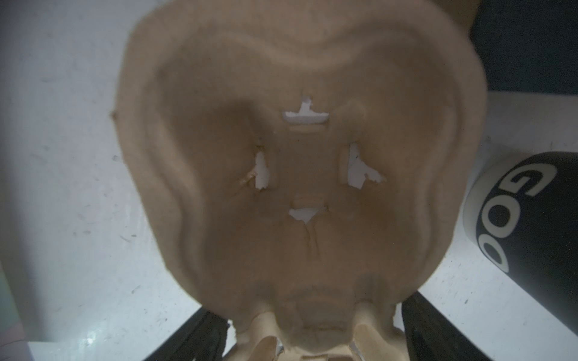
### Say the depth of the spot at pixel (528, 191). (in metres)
Its depth is about 0.094 m.

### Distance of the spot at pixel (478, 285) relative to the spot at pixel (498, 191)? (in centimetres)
They're about 7.8 cm apart.

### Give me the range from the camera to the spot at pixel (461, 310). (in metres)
The camera is 0.150 m from the spot at pixel (461, 310).

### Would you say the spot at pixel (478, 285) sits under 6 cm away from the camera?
nope

